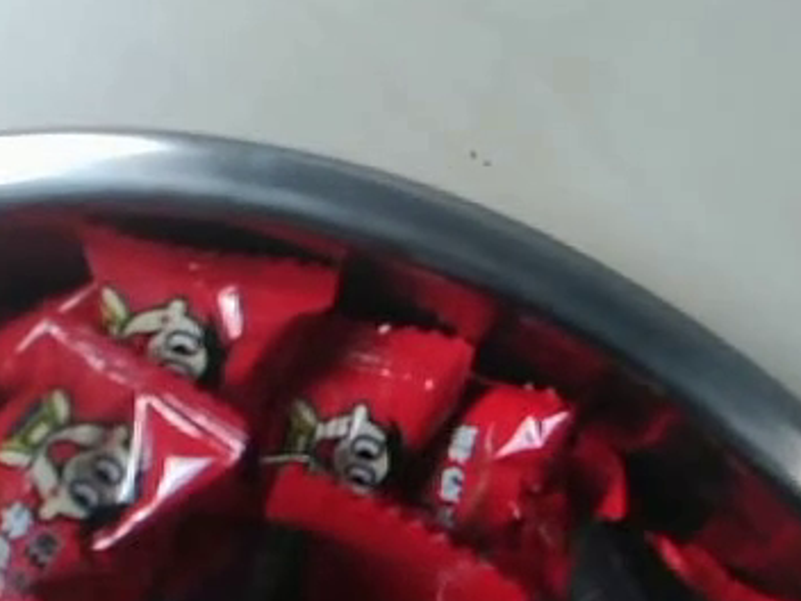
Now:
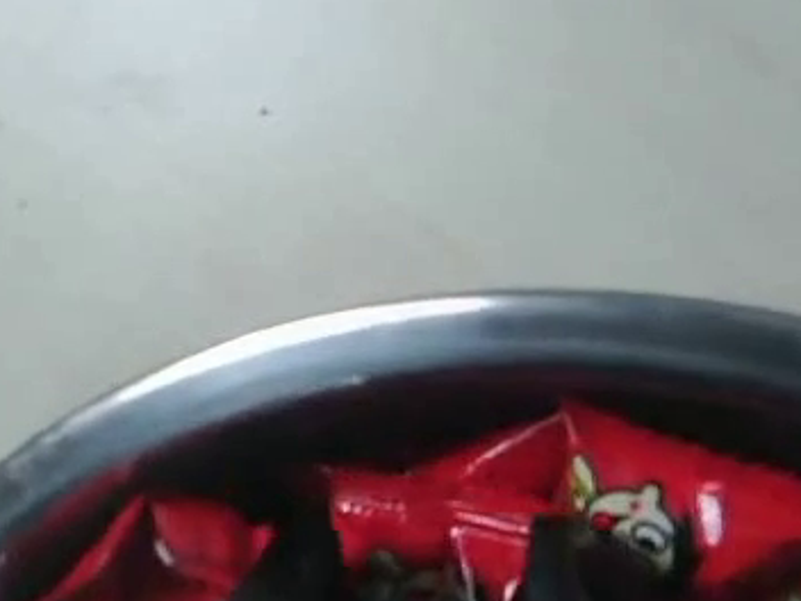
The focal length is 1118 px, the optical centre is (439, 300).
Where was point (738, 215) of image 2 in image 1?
[274, 112]
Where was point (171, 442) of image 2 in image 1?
out of view
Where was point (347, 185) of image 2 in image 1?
out of view
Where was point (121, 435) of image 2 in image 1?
out of view
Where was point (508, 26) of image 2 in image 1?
out of view
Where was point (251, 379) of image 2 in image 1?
out of view
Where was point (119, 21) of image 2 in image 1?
out of view
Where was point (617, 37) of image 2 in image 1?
out of view
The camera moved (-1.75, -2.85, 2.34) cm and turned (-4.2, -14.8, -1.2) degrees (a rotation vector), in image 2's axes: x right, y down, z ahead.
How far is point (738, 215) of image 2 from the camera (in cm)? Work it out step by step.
Match in image 1: (274, 112)
Lens distortion: small
Corrected for the turn = (274, 112) rotated by (4.2, 14.8, 1.2) degrees = (569, 27)
Shift in y = 27 − 215 = -188 px
Pixels from centre = 27 − 300 = -273 px
Depth = (focal length × move down − pixels from centre × move ahead) / shift = (1118 × (-2.85) − (-273) × 2.34) / (-188) = (-3186.3 − (-638.82)) / (-188) = -2547.48 / (-188) = 13.6 cm
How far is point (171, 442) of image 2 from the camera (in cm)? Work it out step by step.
Match in image 1: out of view, so can't triangulate
Depth ≈ 12.4 cm
